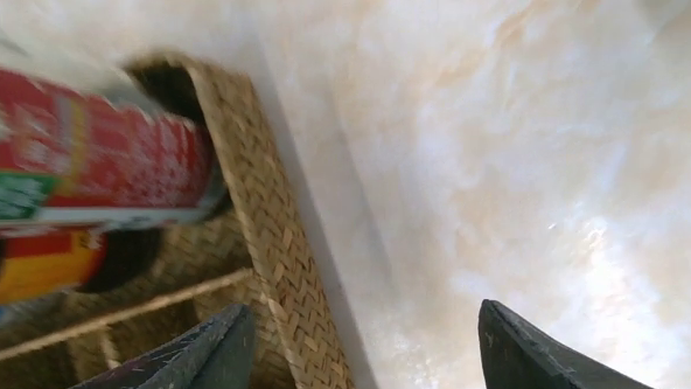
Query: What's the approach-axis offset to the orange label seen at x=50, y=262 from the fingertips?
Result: 50 mm.
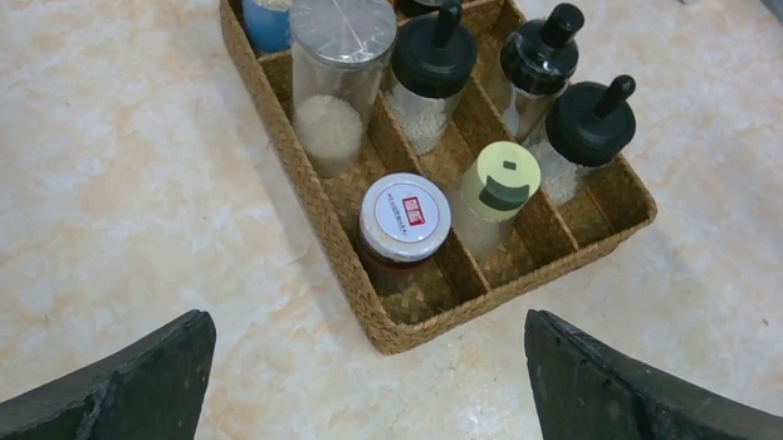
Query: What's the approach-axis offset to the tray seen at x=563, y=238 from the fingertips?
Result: 202 mm.
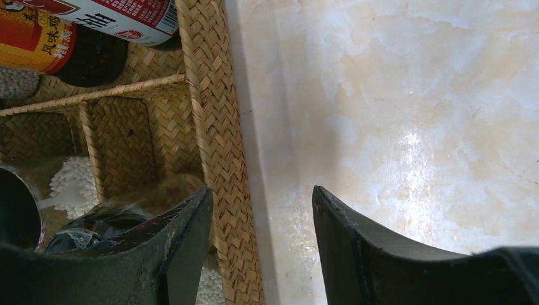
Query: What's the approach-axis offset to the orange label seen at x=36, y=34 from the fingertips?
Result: 70 mm.
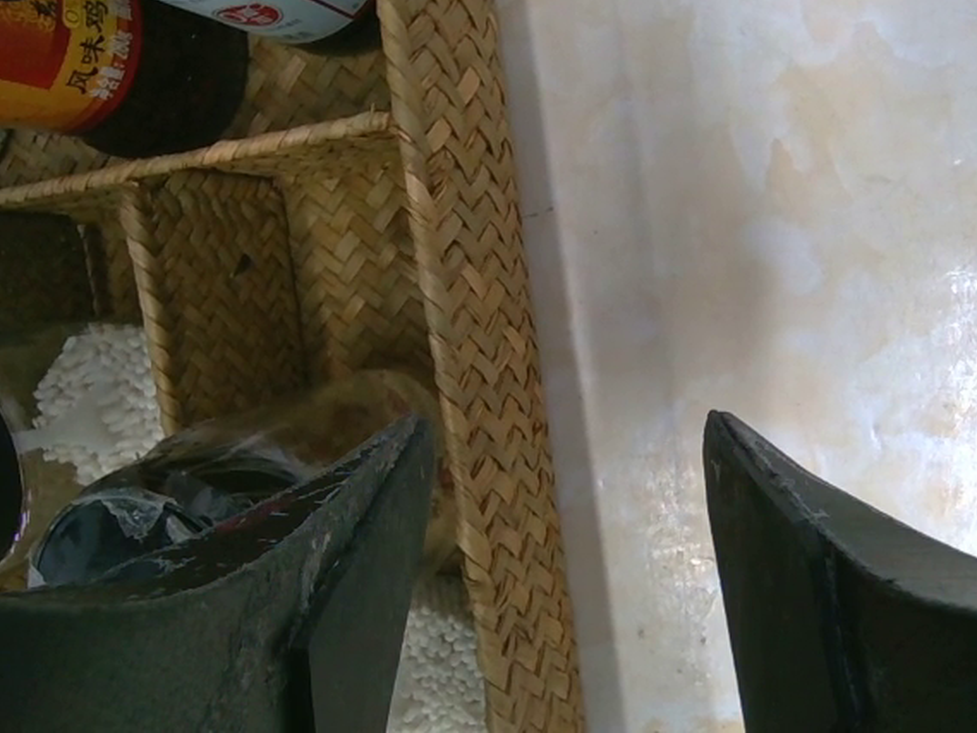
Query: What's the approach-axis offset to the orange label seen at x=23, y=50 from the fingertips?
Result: 80 mm.
